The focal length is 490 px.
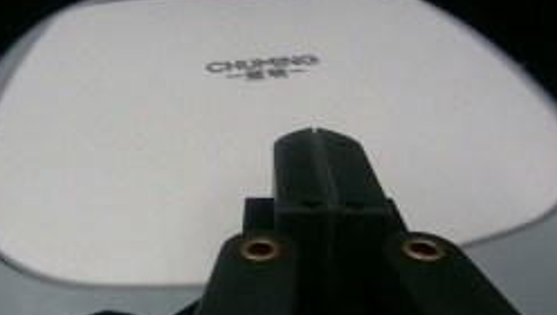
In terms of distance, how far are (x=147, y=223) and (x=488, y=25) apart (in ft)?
5.136

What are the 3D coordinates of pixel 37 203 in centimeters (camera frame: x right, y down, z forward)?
(-6.0, 1.1, 11.9)

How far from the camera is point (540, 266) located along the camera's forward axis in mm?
107

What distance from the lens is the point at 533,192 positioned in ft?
0.417

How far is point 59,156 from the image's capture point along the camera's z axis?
133 millimetres

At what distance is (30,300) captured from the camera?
0.320 feet

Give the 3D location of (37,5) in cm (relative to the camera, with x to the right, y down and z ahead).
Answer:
(-55.1, -34.7, 108.9)

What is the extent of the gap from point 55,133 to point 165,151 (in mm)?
34

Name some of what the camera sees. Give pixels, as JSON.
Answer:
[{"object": "white lid panel", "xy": [261, 127]}]

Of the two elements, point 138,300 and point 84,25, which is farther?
point 84,25

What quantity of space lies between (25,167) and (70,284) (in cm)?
4.3

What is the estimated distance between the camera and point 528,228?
0.379 feet

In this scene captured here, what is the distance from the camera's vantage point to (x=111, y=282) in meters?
0.104

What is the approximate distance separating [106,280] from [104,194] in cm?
2.7

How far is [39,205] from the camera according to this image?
0.391 feet

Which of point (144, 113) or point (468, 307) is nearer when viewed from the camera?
point (468, 307)

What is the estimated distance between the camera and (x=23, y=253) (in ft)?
0.353
